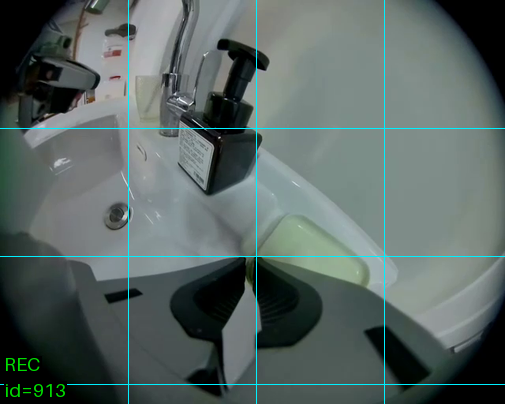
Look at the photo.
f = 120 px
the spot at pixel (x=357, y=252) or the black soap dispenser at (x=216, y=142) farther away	the spot at pixel (x=357, y=252)
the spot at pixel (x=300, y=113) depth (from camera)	14.3 centimetres
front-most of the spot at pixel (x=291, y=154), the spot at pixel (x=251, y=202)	the spot at pixel (x=251, y=202)
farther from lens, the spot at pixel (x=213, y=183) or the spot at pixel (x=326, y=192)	the spot at pixel (x=326, y=192)
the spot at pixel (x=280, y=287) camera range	7.0 centimetres
